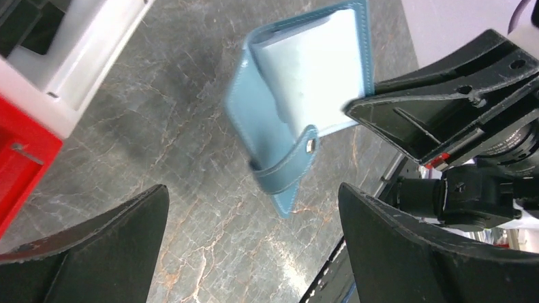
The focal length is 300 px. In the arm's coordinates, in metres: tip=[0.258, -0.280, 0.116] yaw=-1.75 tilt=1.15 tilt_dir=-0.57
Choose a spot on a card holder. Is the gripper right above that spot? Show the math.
Card holder: at (286, 166)
Going straight down, the gripper lands at: (165, 191)
Error right in the picture ~ 0.019 m
Error up in the picture ~ 0.013 m
Picture right, in the arm's axes = (cos(yaw), sin(yaw)) = (cos(-1.75), sin(-1.75)) = (-0.178, -0.984)
Picture up, in the arm's axes = (-sin(yaw), cos(yaw)) = (0.984, -0.178)
Move = error right * picture right + error up * picture up = 0.019 * (-0.178, -0.984) + 0.013 * (0.984, -0.178) = (0.009, -0.021) m
Target = tip + move = (0.258, -0.280) + (0.009, -0.021) = (0.267, -0.301) m
Length of the move = sqrt(0.009**2 + (-0.021)**2) = 0.023 m
Lined up (within 0.02 m)? 0.023 >= 0.02, so no
